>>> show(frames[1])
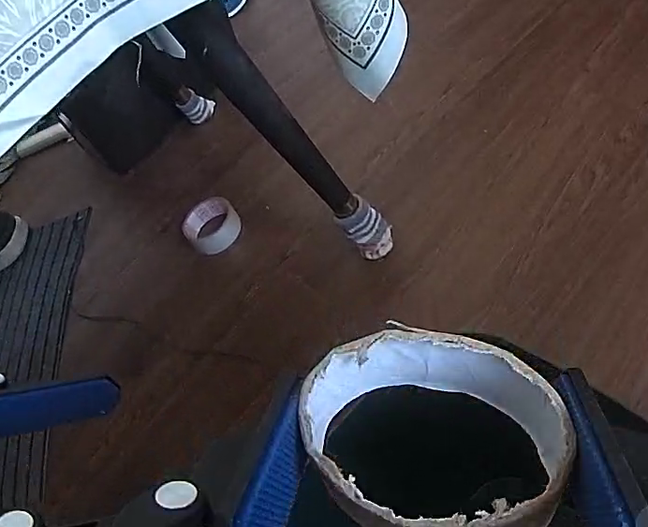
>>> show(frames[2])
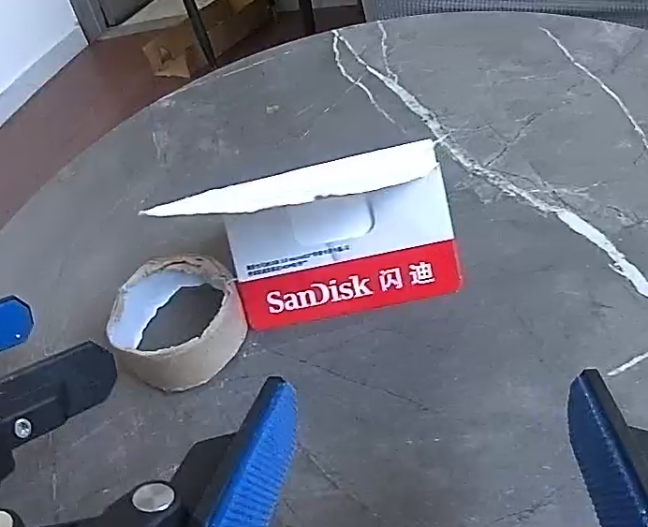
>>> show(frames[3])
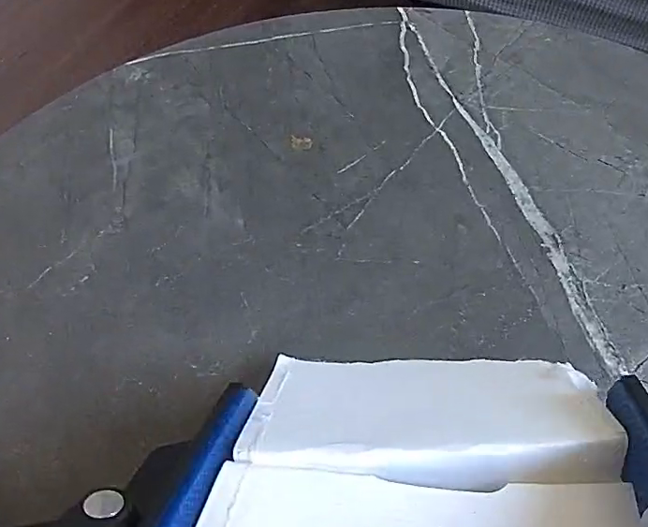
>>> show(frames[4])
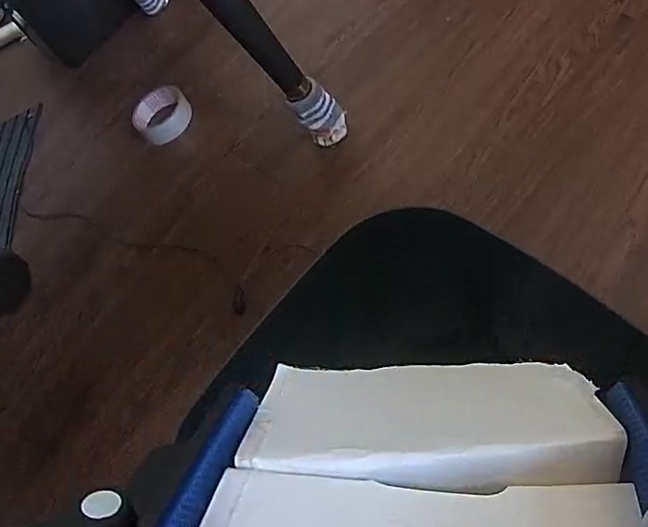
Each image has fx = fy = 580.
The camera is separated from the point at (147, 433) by 24.2 inches.
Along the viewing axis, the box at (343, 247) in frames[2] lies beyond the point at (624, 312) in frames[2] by 1.1 inches.
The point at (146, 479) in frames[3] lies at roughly 3.5 inches from the camera.
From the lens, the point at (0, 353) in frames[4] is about 29.2 inches away.
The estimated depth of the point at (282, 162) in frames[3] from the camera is 7.4 inches.
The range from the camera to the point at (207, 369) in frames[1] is 29.2 inches.
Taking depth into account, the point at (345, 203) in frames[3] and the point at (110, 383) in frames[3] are 3.5 inches apart.
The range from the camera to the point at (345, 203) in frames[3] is 7.0 inches.
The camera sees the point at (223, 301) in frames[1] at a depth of 31.5 inches.
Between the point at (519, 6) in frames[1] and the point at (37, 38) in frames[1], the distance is 36.3 inches.
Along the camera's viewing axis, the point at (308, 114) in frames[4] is 26.0 inches out.
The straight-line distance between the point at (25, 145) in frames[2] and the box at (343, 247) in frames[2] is 72.0 inches.
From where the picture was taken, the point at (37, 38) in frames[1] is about 12.7 inches away.
